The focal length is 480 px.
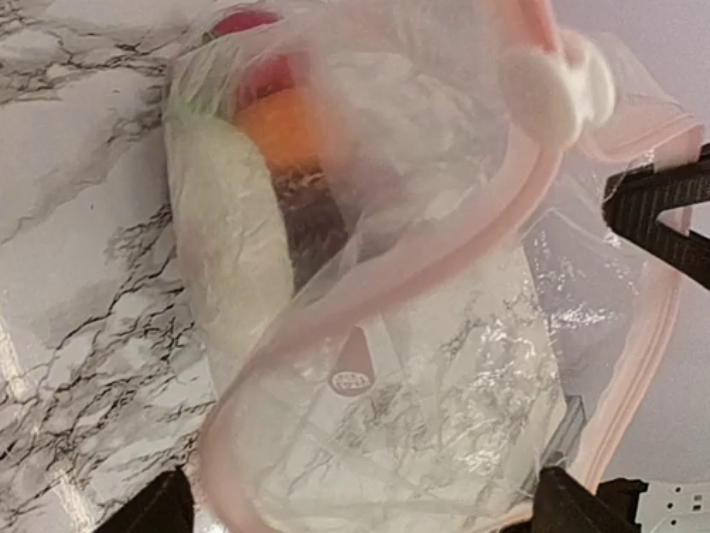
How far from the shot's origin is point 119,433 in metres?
0.226

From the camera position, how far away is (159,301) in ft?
0.846

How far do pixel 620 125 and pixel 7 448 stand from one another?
0.961ft

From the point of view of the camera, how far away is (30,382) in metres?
0.198

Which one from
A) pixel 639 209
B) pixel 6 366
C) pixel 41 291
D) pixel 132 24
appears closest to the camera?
pixel 639 209

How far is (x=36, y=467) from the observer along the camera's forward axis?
0.622 feet

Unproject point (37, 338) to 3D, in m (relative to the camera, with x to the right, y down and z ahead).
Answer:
(-0.162, 0.038, 0.205)

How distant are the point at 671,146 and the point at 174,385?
26.2cm

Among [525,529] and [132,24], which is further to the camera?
[525,529]

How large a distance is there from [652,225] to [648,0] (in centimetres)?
48.4

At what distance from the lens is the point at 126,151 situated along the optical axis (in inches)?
10.14

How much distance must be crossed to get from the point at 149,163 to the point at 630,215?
25.5cm

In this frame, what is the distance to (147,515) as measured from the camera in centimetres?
7.4

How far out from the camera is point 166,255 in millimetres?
266

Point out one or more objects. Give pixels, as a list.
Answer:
- pink zipper (218, 446)

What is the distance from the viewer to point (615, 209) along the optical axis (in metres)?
0.134

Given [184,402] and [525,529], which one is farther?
[525,529]

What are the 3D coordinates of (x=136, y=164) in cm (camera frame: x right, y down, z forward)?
(-13.1, -6.0, 26.1)
